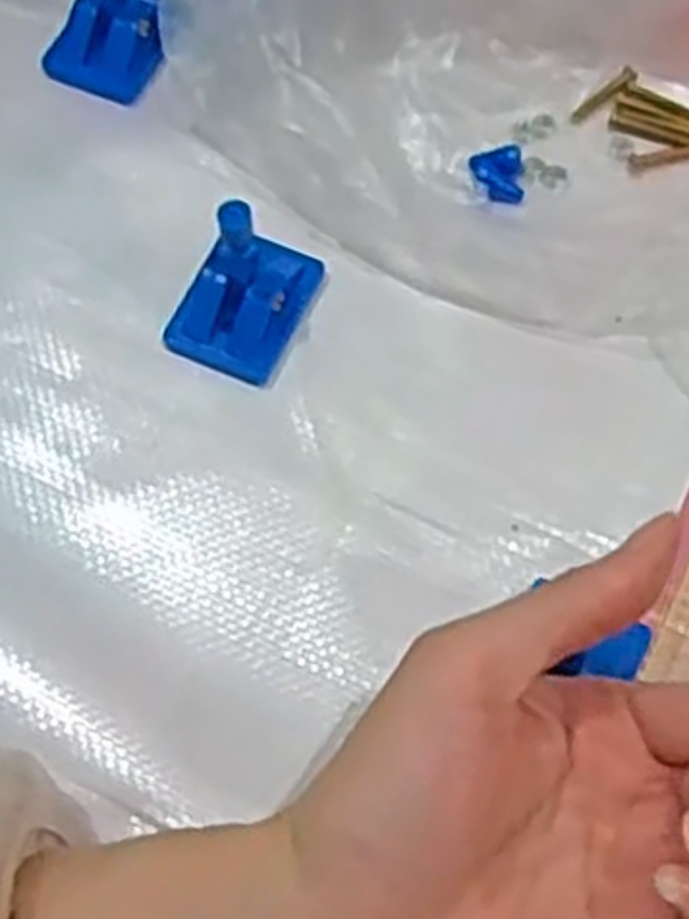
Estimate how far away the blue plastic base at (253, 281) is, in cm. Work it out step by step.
Edges: (246, 204), (178, 357)
Physical size ~ 4.8 cm
Apparent size = sqrt((246 - 178)**2 + (357 - 204)**2) = 167 px
Focal length ~ 1330 px
Distance = focal length * physical size / apparent size = 1330 * 4.8 / 167 = 38.2 cm
